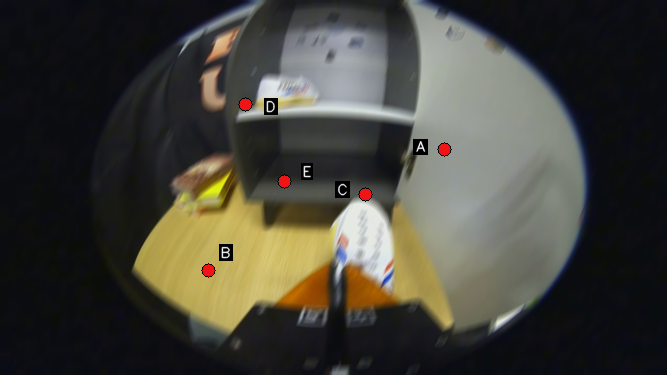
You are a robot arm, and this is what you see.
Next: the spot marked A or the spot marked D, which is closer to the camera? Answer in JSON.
{"result": "spot marked A"}
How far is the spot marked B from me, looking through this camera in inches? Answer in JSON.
{"result_in": 10.9}
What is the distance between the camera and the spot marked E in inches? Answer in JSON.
{"result_in": 16.0}
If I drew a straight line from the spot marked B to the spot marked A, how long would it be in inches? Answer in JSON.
{"result_in": 21.3}
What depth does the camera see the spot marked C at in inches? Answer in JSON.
{"result_in": 14.9}
